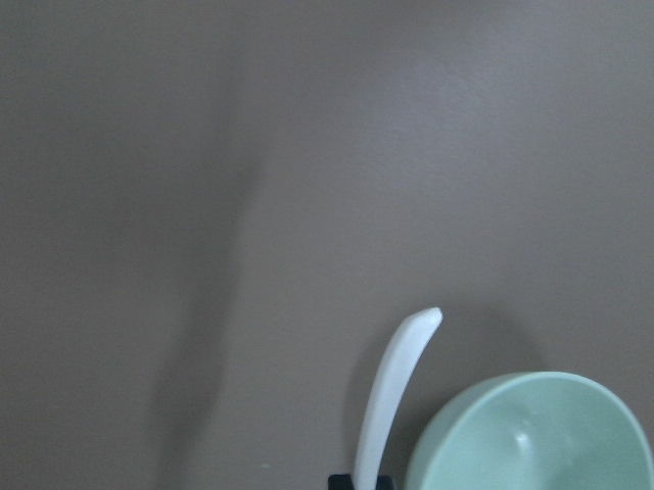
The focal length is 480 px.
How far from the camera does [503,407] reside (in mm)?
266

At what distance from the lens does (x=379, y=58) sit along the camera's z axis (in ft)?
0.919

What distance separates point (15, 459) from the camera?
0.724 ft

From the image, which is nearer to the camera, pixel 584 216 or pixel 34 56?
pixel 34 56

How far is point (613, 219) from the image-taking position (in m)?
0.312

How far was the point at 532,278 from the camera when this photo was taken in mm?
295

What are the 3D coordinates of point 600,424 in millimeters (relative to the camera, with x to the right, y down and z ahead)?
(143, 93, 249)

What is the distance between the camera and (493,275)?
0.946 feet

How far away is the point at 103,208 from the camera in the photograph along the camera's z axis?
238mm

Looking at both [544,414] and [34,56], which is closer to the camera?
[34,56]

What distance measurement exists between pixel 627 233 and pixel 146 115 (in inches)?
12.07

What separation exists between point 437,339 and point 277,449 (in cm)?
10.8

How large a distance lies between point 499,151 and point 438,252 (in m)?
0.076

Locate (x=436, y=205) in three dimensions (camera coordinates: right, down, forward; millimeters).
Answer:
(65, -25, 282)

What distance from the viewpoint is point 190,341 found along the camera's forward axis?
24.4 centimetres

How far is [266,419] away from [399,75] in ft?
0.687

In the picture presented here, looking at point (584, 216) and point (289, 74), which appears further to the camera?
point (584, 216)

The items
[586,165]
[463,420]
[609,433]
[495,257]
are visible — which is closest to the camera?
[463,420]

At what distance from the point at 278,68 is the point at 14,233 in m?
0.158

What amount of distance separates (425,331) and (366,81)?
147 millimetres

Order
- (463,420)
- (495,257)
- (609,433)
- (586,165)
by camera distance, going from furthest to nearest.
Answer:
1. (586,165)
2. (495,257)
3. (609,433)
4. (463,420)

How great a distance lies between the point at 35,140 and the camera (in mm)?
233

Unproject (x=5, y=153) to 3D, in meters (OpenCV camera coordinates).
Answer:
(-0.156, -0.046, 0.229)
